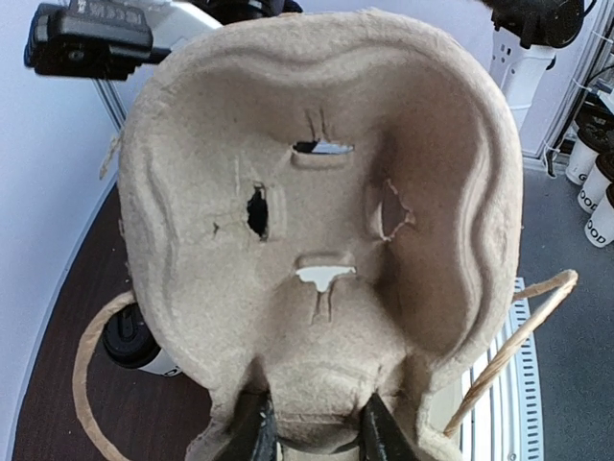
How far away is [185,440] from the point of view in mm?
351

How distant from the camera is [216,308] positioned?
93 mm

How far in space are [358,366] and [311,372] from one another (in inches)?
0.51

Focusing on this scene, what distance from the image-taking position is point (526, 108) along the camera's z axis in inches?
12.16

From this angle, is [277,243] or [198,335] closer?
[198,335]

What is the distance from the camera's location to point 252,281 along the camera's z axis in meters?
0.11

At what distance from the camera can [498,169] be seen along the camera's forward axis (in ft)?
0.21

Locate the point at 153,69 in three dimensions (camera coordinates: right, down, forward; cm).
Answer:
(-34.6, -36.2, 56.4)

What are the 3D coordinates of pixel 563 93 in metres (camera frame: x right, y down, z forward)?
(0.517, -0.305, 0.489)

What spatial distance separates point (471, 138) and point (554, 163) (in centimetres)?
77.4

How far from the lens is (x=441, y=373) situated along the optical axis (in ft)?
0.26

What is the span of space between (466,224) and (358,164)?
4.4 centimetres

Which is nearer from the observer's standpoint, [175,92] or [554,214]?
[175,92]

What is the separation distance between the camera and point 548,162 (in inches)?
23.62

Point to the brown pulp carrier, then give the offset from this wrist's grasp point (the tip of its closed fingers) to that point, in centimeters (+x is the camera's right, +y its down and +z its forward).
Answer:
(317, 192), offset (-0.1, -6.9, 1.6)

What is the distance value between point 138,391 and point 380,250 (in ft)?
1.47

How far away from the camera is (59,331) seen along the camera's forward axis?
0.44m
